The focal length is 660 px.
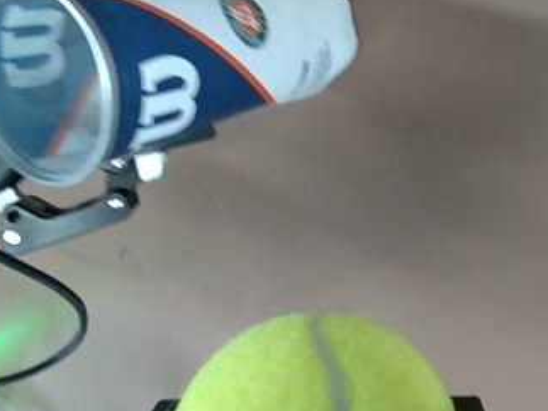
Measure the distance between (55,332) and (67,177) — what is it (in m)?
0.522

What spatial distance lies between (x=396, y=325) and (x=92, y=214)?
24.2cm

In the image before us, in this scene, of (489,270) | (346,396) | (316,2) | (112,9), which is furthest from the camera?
(489,270)

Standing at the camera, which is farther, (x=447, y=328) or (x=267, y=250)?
(x=267, y=250)

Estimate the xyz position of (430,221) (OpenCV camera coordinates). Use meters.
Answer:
(0.100, 0.010, 0.413)

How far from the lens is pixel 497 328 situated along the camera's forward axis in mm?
413

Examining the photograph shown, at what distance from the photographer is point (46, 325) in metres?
0.745

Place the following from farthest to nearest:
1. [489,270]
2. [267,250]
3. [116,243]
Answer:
[116,243] > [267,250] > [489,270]

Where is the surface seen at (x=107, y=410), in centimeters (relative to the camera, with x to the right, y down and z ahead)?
(-17.9, 22.4, 75.5)

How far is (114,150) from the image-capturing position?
0.249m

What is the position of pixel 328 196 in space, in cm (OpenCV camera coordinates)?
(3.8, -0.7, 45.5)

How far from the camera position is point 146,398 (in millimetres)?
694

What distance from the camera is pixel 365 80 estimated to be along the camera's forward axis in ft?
1.321

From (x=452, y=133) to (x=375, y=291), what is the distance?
0.136 m

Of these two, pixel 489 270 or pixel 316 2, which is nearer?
pixel 316 2

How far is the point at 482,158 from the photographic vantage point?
37.5cm

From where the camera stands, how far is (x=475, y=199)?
15.26 inches

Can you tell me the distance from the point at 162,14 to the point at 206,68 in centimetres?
2.7

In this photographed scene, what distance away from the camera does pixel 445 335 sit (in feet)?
1.444

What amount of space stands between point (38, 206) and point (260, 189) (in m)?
0.201

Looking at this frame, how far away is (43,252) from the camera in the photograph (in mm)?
705

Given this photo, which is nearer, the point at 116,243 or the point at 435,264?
the point at 435,264

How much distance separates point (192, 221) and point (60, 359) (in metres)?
0.292
